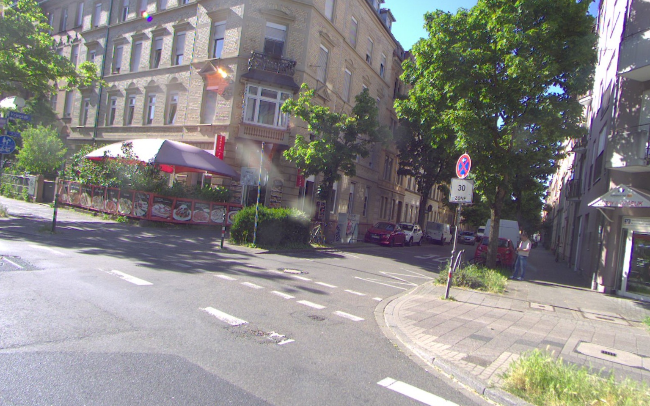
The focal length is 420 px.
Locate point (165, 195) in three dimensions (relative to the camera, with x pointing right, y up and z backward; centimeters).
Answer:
(-615, 26, -1657)

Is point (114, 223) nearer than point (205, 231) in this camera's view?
Yes

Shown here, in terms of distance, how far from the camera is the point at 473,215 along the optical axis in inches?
2509

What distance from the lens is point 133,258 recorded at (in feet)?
30.5

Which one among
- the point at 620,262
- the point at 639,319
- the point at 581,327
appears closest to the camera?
the point at 581,327

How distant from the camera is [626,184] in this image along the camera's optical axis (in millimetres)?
12872

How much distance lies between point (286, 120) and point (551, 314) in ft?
55.7

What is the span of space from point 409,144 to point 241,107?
12730mm

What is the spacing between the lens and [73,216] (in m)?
17.9

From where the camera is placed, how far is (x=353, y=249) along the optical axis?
800 inches

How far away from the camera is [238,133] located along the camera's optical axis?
2225 cm

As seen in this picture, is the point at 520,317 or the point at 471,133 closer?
the point at 520,317

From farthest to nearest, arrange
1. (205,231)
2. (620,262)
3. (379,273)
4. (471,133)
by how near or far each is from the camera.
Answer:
(205,231)
(620,262)
(379,273)
(471,133)

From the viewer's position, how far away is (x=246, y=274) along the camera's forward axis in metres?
8.95

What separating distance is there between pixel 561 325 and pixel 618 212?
26.4 feet

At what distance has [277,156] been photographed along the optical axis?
911 inches

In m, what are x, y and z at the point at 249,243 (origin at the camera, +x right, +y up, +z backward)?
(-2.54, -1.32, -14.32)

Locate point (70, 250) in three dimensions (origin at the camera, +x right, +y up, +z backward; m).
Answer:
(-5.56, -1.00, -9.50)

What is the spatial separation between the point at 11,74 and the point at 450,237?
111 ft

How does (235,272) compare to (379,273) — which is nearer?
(235,272)

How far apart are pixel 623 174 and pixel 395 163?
26.5 m

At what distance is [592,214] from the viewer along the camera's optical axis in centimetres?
1747

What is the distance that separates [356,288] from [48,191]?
20514mm
